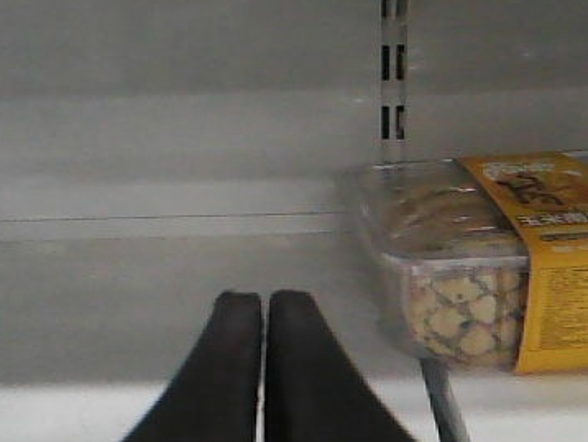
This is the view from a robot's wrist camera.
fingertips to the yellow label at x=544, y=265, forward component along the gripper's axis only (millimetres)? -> 281 millimeters.
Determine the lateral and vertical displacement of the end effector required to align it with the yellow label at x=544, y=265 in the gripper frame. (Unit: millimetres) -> 151 millimeters right / 143 millimeters down.
